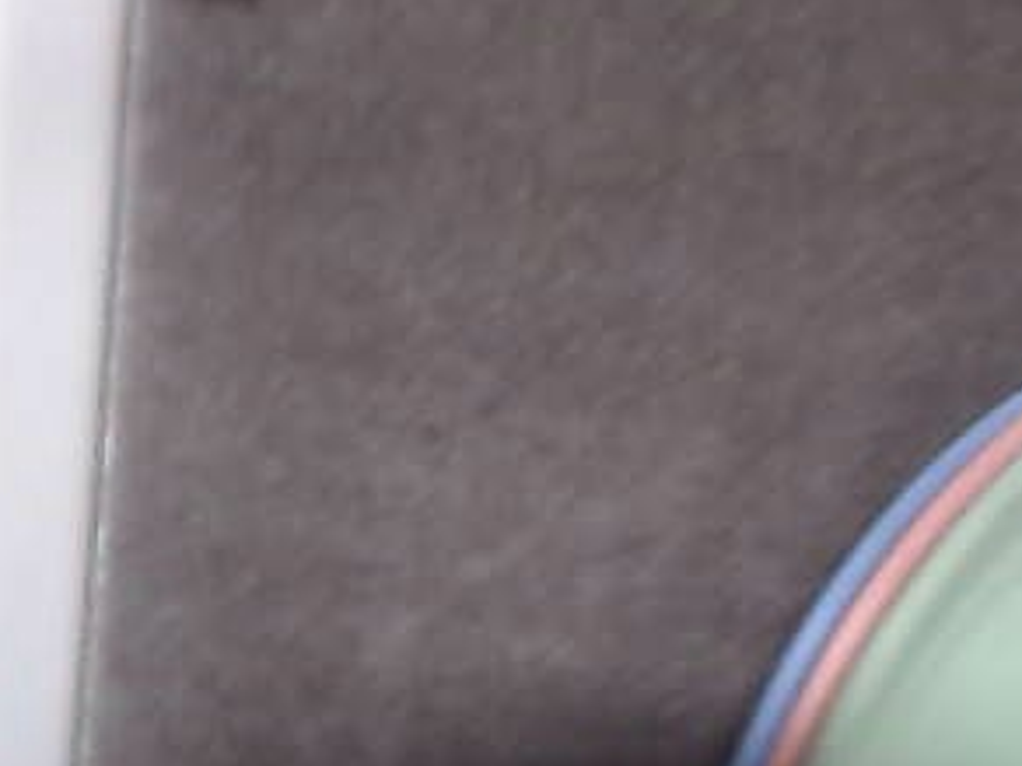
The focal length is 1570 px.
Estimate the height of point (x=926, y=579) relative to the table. About 1.3in.
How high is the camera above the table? About 8.0in.
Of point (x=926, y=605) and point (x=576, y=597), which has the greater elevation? Point (x=926, y=605).
